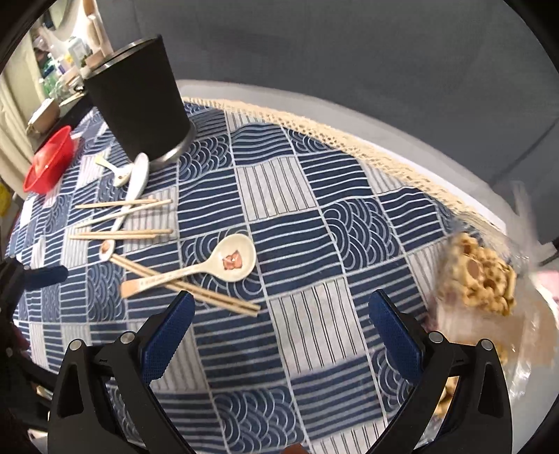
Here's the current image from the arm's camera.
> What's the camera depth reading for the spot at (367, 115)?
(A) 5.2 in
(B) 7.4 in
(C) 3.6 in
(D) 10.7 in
D
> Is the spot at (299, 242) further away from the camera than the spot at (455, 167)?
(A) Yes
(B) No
B
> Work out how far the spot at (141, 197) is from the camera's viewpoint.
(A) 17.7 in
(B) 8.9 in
B
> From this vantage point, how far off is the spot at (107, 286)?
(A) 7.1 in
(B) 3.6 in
A
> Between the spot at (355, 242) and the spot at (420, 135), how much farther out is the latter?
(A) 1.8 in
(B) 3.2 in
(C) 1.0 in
A
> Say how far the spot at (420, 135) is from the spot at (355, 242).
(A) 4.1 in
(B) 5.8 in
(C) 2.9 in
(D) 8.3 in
D
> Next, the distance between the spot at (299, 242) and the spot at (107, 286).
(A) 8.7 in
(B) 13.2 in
A
